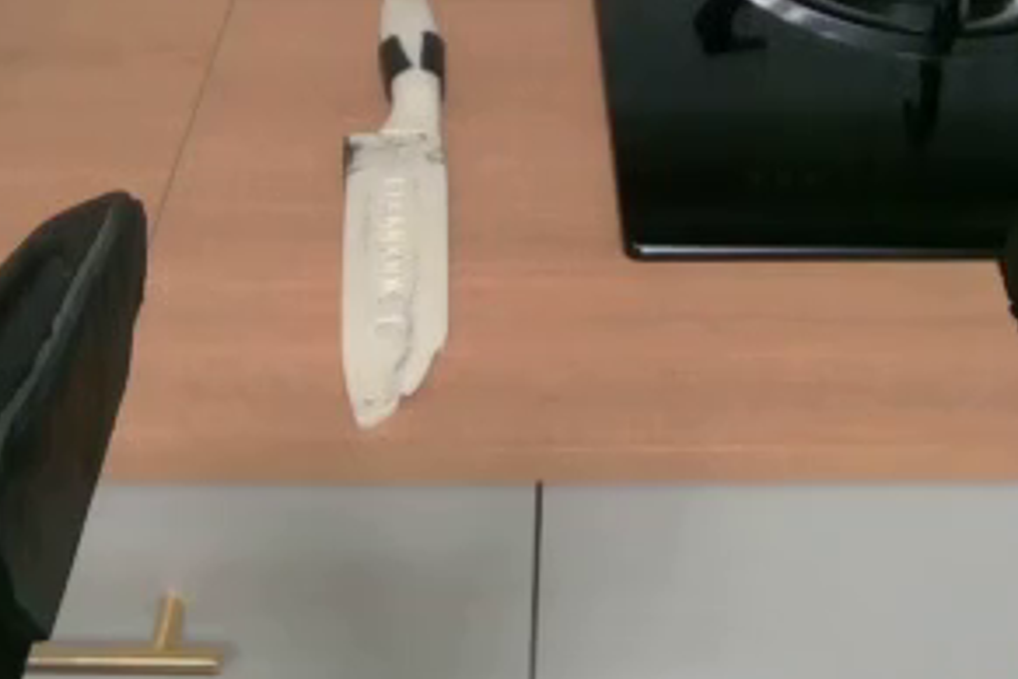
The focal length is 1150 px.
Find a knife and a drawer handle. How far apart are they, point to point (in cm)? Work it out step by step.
Knife: at (390, 159), depth ≈ 49.0 cm
Drawer handle: at (166, 659), depth ≈ 48.6 cm
Offset across the image ≈ 23.4 cm
Depth offset = 49.0 - 48.6 = 0.4 cm
Total distance = √(offset across the image² + depth offset²) = √(23.4² + 0.4²) = 23.4 cm
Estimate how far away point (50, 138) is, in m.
0.519
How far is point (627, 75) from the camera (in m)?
0.557
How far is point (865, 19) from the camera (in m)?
0.588
